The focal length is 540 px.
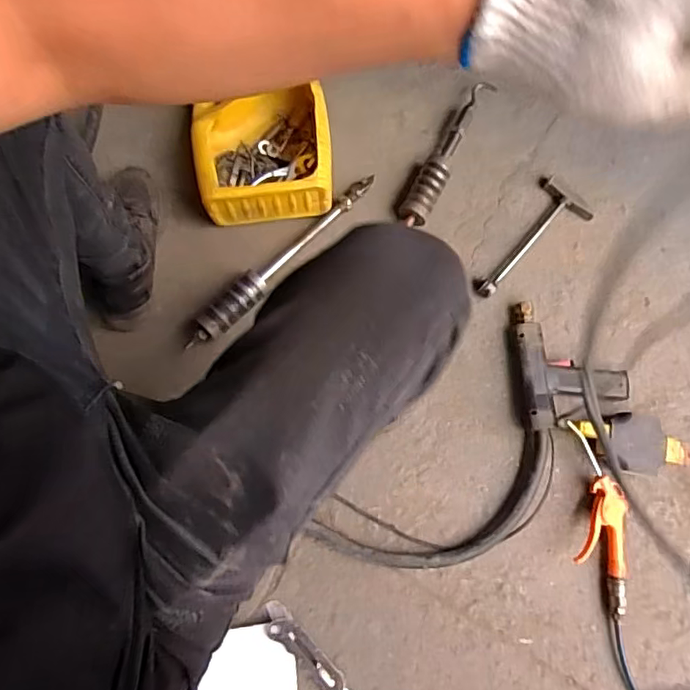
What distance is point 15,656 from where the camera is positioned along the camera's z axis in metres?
0.249

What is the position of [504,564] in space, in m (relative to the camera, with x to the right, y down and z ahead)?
(0.231, 0.319, 0.790)

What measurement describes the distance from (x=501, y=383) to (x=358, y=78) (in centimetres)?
57.6

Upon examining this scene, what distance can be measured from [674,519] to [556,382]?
0.865 ft

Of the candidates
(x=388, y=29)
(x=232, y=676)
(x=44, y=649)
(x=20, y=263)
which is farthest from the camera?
(x=232, y=676)

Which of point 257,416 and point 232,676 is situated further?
point 232,676

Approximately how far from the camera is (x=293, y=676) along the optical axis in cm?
71.8

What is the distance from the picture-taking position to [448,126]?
929 mm

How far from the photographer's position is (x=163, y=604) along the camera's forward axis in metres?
0.401

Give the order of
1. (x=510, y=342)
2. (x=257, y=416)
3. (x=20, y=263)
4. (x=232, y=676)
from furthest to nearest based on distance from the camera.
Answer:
1. (x=510, y=342)
2. (x=232, y=676)
3. (x=20, y=263)
4. (x=257, y=416)

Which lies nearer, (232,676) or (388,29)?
(388,29)

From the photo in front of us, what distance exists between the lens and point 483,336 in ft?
2.809

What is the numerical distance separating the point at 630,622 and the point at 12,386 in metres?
0.833

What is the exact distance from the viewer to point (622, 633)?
0.763 meters

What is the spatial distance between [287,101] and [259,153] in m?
0.096

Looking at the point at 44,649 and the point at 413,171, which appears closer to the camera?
the point at 44,649

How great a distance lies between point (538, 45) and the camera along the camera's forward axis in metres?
0.219

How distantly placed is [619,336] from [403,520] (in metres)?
0.451

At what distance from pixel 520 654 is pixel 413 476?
0.282m

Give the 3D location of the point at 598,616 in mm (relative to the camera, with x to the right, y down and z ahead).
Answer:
(363, 388, 776)

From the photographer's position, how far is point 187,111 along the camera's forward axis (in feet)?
2.825

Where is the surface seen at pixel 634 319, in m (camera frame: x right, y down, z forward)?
(0.466, -0.041, 0.873)

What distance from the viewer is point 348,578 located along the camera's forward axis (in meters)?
0.789
